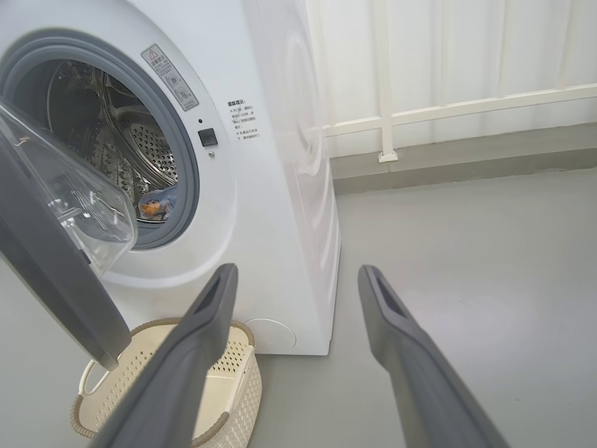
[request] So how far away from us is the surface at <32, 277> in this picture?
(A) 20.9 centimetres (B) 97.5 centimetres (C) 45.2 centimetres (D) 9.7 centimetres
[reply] A
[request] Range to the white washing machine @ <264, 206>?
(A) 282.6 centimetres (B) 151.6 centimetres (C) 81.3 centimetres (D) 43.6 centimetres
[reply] D
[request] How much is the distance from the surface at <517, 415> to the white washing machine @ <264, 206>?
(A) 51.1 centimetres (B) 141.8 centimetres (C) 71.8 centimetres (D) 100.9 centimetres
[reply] A
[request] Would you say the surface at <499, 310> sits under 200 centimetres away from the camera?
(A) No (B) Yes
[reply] B
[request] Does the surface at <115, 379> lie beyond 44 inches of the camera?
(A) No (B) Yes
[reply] A
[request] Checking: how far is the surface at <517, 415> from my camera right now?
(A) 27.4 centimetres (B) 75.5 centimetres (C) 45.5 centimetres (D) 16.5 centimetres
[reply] C
